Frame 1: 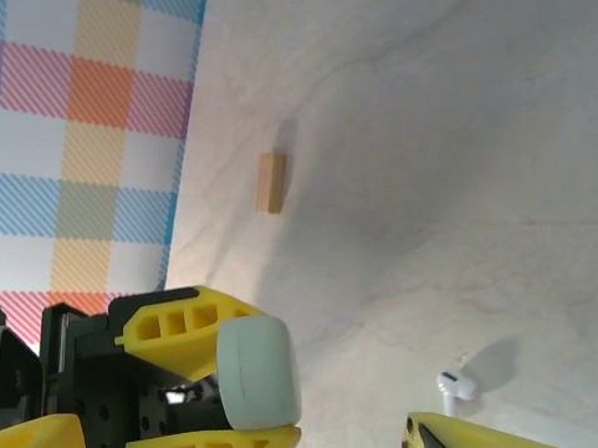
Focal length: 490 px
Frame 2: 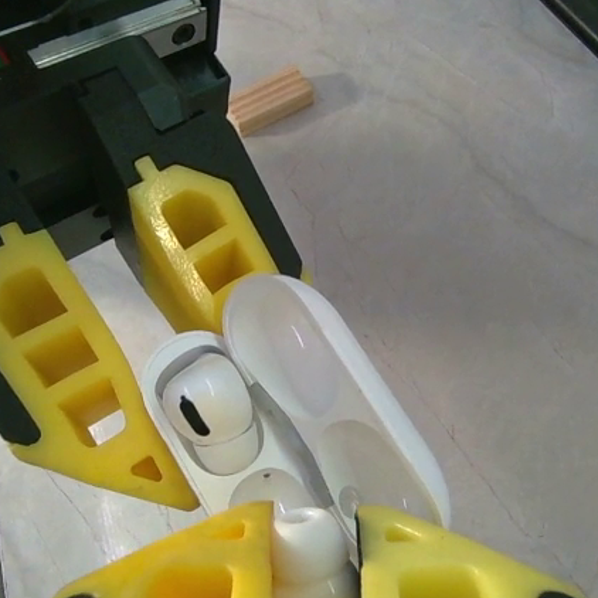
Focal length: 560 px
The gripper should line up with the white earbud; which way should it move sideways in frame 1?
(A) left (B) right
B
